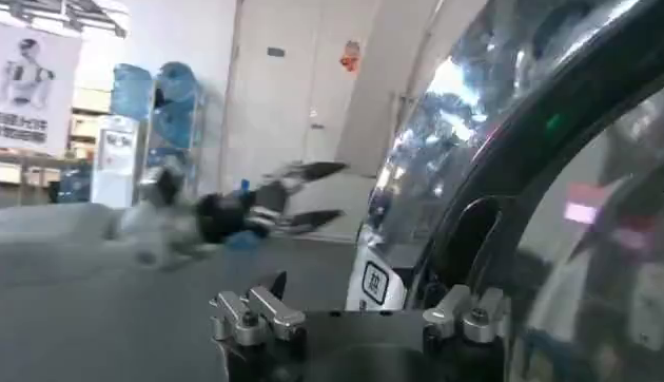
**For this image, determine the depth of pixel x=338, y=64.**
The camera is 410 centimeters from pixel x=338, y=64.

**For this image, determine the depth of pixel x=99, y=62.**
The camera is 370 centimeters from pixel x=99, y=62.

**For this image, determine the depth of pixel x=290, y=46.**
The camera is 401 centimeters from pixel x=290, y=46.

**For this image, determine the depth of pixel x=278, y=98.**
The camera is 401 centimeters from pixel x=278, y=98.

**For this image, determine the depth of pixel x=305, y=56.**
The camera is 403 centimeters from pixel x=305, y=56.

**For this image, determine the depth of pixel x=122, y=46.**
The camera is 374 centimeters from pixel x=122, y=46.

